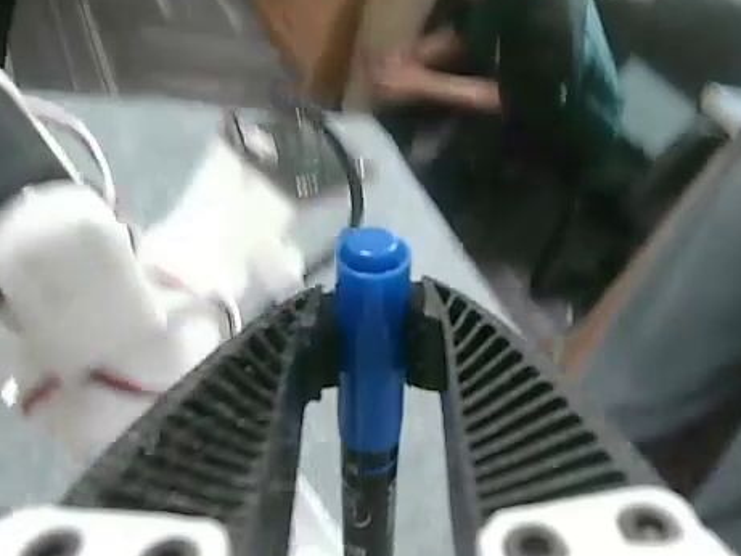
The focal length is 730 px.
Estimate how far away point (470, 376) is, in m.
0.106
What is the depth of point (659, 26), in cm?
163.1
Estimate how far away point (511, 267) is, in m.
1.778
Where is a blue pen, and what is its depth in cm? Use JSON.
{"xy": [372, 288], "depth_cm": 12.1}
